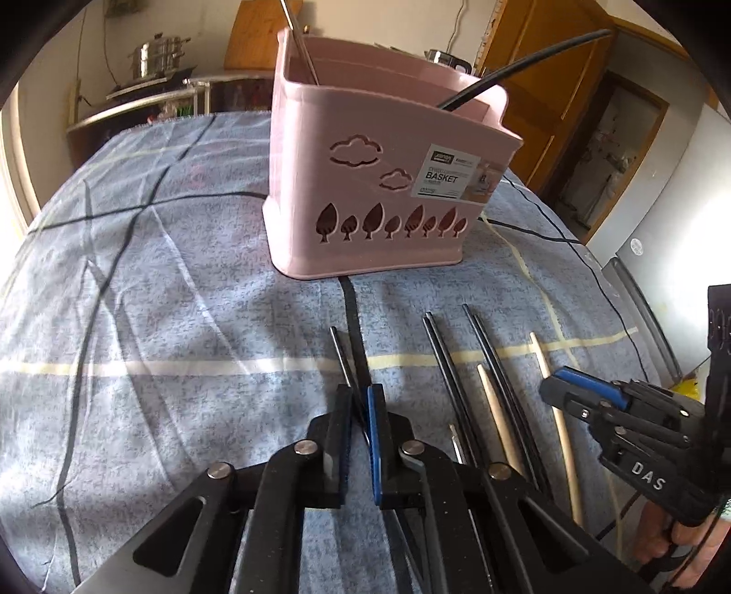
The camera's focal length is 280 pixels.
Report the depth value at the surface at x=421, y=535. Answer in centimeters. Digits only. 9.4
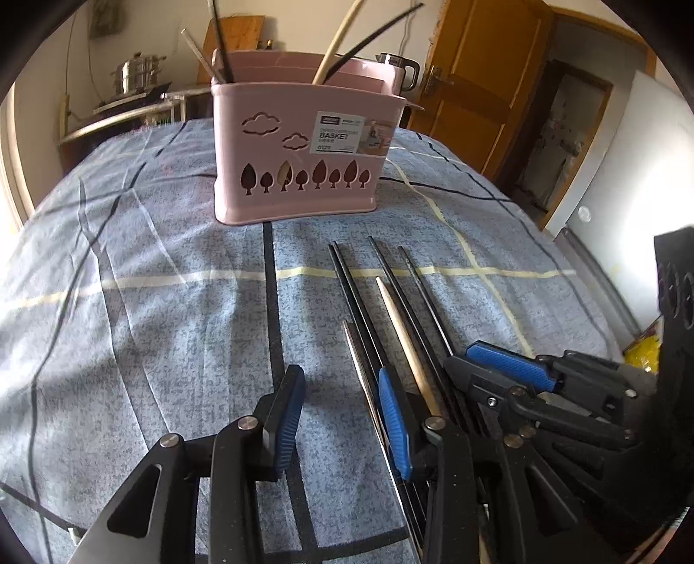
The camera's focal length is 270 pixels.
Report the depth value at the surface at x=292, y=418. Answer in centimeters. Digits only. 9.0
